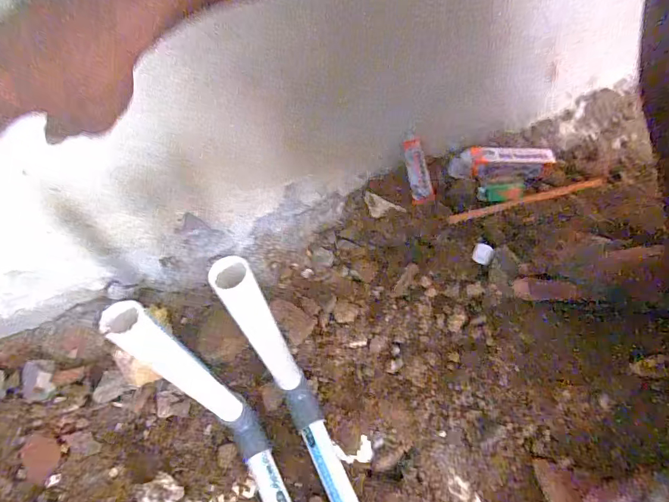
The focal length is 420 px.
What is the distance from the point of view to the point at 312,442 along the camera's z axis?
55.7 centimetres

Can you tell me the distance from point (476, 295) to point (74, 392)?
60.9cm

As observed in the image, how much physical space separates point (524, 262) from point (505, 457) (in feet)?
0.833

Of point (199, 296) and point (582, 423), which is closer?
point (582, 423)

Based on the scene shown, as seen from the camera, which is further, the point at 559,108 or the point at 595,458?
the point at 559,108

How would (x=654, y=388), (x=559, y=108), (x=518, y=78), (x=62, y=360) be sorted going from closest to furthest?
(x=654, y=388) < (x=62, y=360) < (x=518, y=78) < (x=559, y=108)

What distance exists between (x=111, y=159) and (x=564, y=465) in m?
0.646

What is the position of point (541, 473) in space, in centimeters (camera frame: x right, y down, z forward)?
(24.9, 26.7, 51.3)

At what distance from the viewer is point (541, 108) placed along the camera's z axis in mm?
798

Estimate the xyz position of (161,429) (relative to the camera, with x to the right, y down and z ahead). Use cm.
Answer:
(-25.4, 26.1, 61.3)

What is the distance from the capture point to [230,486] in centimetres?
56.4

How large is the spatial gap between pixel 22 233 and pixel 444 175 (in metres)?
0.623

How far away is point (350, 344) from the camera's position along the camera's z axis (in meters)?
0.646

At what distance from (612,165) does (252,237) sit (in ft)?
2.223

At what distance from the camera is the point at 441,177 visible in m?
0.718

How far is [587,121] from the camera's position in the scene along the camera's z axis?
0.812m

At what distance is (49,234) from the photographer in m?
0.537

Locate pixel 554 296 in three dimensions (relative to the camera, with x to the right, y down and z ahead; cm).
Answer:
(28.7, 5.9, 55.6)

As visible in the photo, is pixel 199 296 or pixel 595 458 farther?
pixel 199 296

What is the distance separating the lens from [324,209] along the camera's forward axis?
2.355 ft

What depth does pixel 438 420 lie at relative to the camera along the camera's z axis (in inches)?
22.74

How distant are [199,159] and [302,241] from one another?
234 millimetres

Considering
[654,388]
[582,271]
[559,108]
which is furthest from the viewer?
[559,108]
